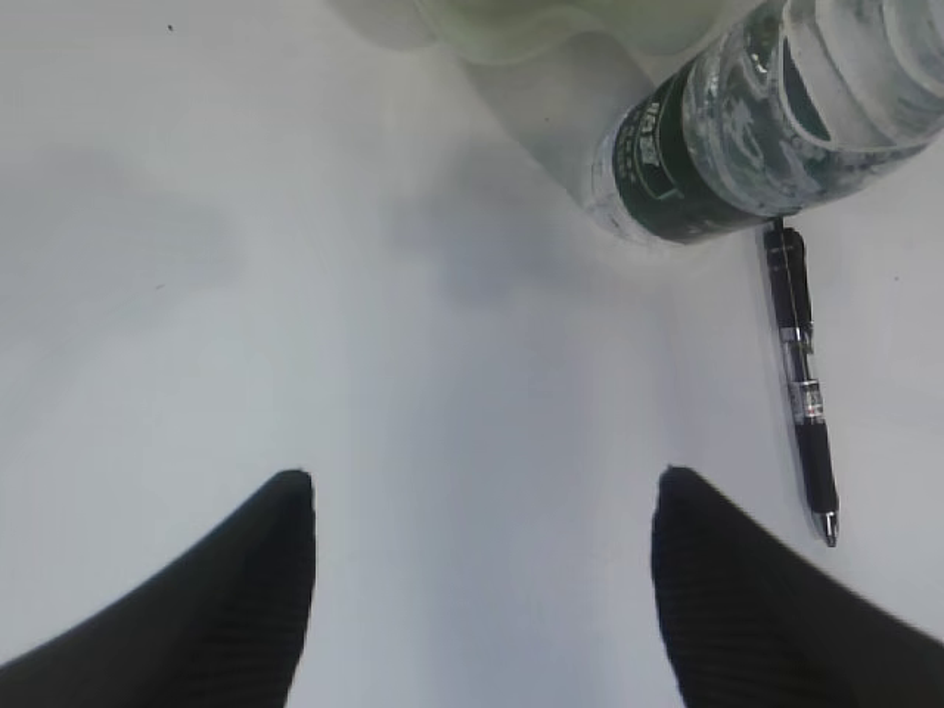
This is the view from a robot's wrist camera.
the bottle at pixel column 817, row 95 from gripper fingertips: 126mm
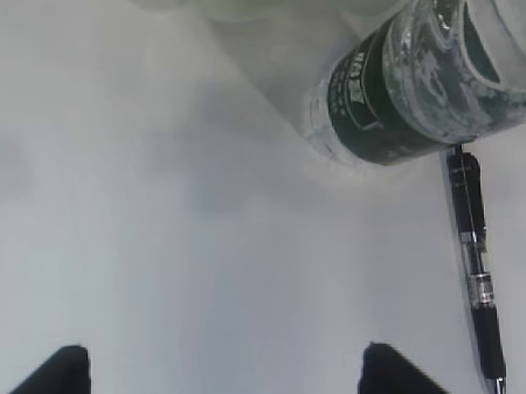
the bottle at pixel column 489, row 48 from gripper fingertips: 126mm
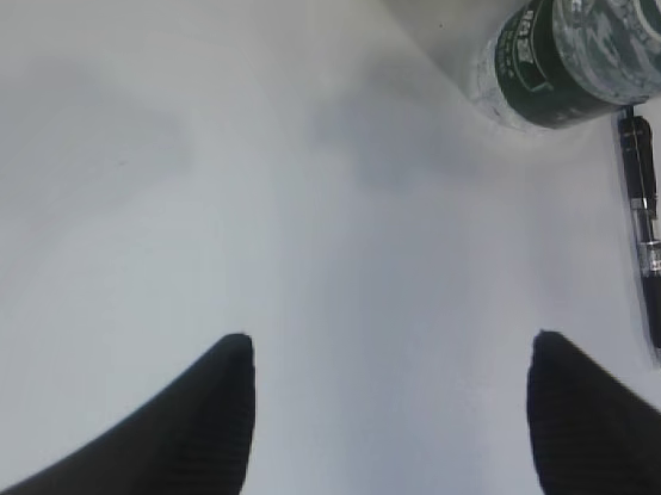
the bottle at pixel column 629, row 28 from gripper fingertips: 136mm
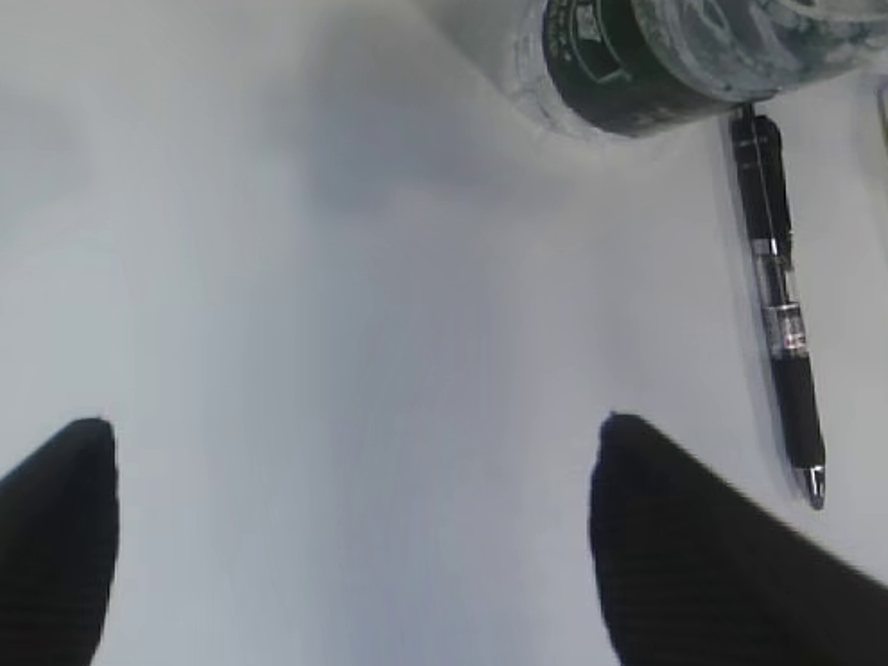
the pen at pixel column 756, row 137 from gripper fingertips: 243mm
